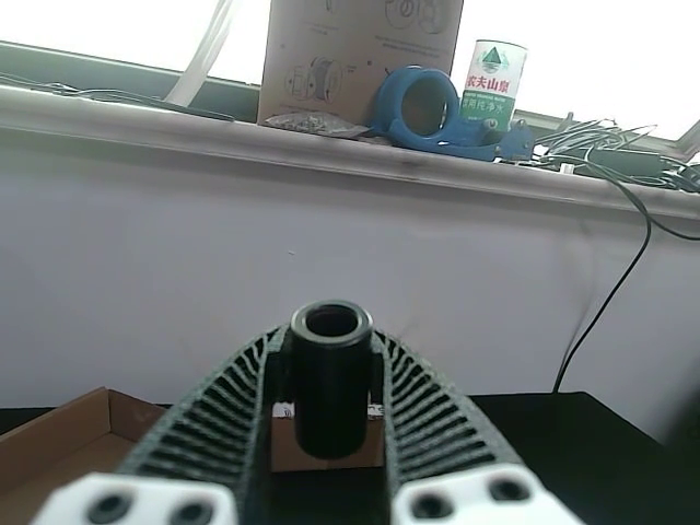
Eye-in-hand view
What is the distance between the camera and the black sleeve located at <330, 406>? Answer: 4.9 inches.
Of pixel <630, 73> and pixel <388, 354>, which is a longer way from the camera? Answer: Pixel <630, 73> is the more distant one.
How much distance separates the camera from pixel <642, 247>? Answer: Roughly 24.6 inches from the viewpoint.
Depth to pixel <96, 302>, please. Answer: Pixel <96, 302> sits about 17.8 inches away.
